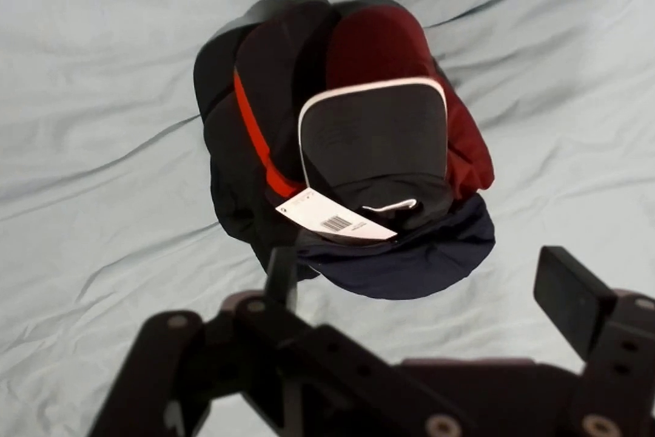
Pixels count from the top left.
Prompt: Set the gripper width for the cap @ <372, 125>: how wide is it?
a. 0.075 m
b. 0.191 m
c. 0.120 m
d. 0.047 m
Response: c

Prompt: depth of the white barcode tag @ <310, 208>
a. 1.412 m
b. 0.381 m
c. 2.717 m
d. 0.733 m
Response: b

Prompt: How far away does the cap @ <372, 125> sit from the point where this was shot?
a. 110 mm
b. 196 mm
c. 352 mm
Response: c

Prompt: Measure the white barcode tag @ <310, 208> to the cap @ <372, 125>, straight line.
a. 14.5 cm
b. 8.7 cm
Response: b

